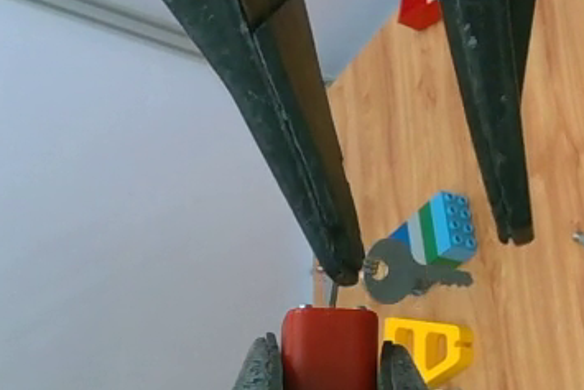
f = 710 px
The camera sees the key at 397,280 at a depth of 0.733 metres.
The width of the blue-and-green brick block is 0.070 metres.
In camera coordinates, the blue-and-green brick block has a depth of 0.679 metres.
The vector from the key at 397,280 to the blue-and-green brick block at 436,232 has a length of 0.079 metres.
